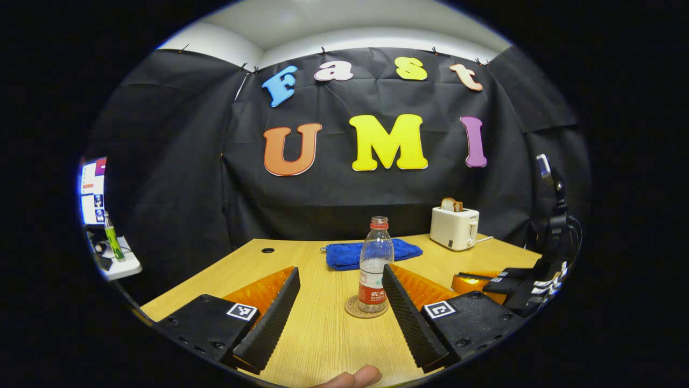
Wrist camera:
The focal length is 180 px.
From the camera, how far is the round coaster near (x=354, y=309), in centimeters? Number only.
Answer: 26.1
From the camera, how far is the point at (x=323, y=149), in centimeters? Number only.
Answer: 72.3
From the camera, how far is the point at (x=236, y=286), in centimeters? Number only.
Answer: 30.6
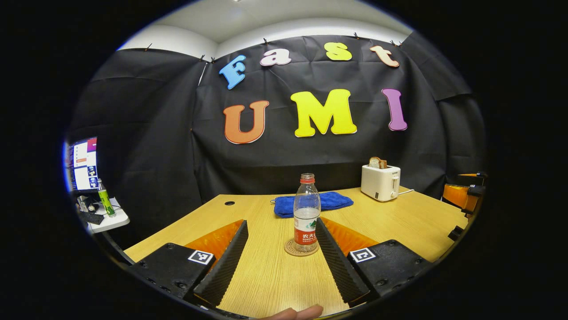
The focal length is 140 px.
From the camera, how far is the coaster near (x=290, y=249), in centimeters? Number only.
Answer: 27.7
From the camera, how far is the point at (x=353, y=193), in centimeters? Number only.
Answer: 64.4
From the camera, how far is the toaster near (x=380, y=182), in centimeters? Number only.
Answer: 48.7
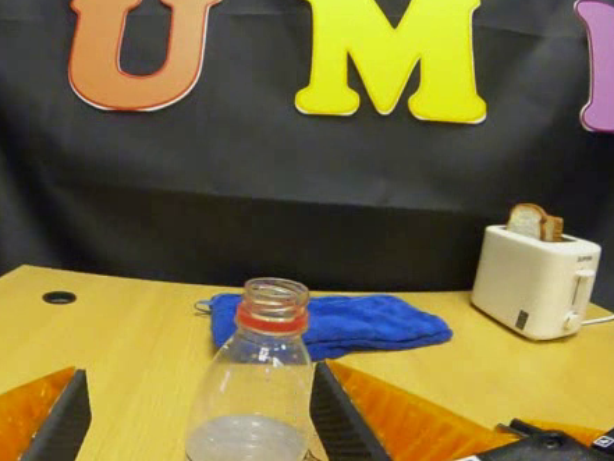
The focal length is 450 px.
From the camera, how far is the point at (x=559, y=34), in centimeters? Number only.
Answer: 70.2
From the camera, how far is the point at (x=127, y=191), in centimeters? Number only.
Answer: 69.9
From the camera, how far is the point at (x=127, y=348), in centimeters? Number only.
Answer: 45.1
